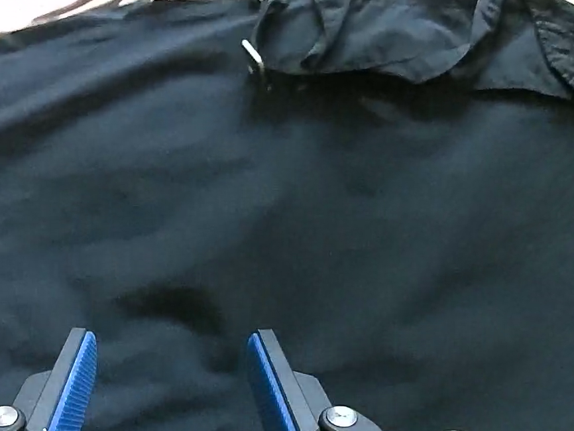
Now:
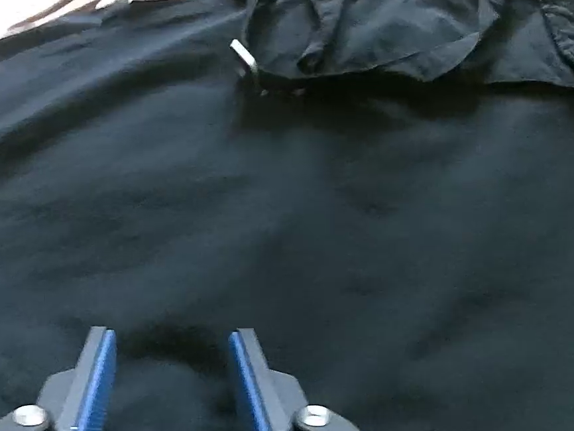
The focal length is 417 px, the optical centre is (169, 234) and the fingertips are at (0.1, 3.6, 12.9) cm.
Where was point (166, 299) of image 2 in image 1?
[168, 262]
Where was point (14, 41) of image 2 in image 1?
[37, 31]
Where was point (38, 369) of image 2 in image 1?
[44, 325]
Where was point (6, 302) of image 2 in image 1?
[17, 265]
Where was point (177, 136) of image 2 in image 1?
[187, 121]
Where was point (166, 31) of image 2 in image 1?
[183, 29]
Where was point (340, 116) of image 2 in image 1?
[337, 109]
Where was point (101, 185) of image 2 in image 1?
[114, 163]
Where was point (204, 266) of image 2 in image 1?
[205, 236]
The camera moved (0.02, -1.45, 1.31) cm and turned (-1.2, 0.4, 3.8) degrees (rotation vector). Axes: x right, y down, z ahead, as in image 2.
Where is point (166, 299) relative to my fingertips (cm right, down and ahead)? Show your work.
In image 1: (168, 262)
Lens distortion: small
With the camera's turn undone = (168, 262) rotated by (1.2, -0.4, -3.8) degrees = (167, 253)
Shift in y = 253 - 299 = -46 px
Pixels from centre = 253 - 234 = 19 px
Depth = (focal length * move down - pixels from centre * move ahead) / shift = (417 * (-1.45) - 19 * 1.31) / (-46) = (-604.65 - 24.89) / (-46) = -629.54 / (-46) = 13.7 cm
Right of the camera = (x - centre x) * depth / focal length = (166 - 169) * 13.7 / 417 = -0.1 cm
Down from the camera = (y - centre y) * depth / focal length = (299 - 234) * 13.7 / 417 = 2.1 cm
Offset = (right, down, depth) - fingertips = (-0.1, 2.1, 13.7) - (0.1, 3.6, 12.9) = (-0.2, -1.5, 0.8) cm
Is that point where the fingertips would close? maybe
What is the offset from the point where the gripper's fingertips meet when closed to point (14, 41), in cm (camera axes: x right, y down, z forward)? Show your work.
In image 1: (37, 31)
Lens distortion: large, but it mostly cancels out here
With the camera's turn undone = (37, 31) rotated by (1.2, -0.4, -3.8) degrees = (19, 29)
Shift in y = 29 - 41 = -12 px
Pixels from centre = 29 - 234 = -205 px
Depth = (focal length * move down - pixels from centre * move ahead) / shift = (417 * (-1.45) - (-205) * 1.31) / (-12) = (-604.65 - (-268.55)) / (-12) = -336.1 / (-12) = 28.0 cm
Right of the camera ~ -12.0 cm
Down from the camera ~ -14.9 cm
Offset = (right, down, depth) - fingertips = (-12.0, -14.9, 28.0) - (0.1, 3.6, 12.9) = (-12.1, -18.5, 15.1) cm
Is that point where the fingertips would close? no
